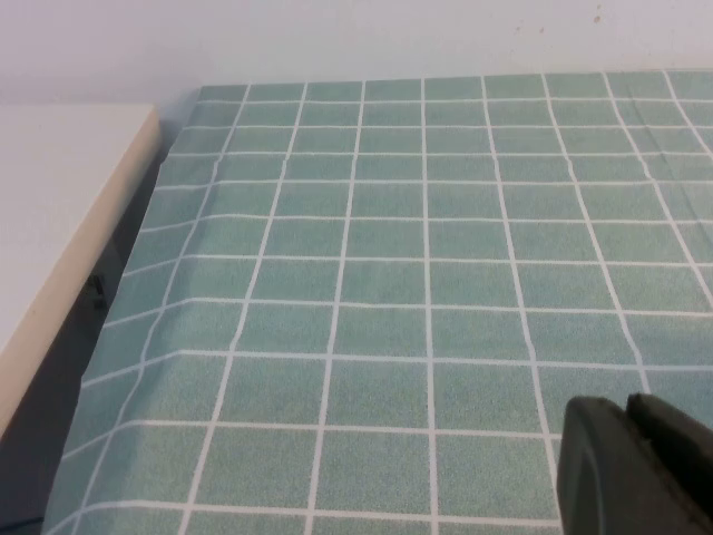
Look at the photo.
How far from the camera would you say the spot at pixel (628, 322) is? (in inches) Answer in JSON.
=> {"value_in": 16.5}
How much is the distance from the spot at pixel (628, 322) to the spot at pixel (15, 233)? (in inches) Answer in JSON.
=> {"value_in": 17.2}
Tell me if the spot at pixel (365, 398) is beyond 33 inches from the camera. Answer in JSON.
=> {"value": false}
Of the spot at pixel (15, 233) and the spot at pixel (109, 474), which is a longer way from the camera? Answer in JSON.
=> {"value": "spot at pixel (15, 233)"}
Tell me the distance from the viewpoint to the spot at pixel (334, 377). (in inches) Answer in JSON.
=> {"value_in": 15.0}
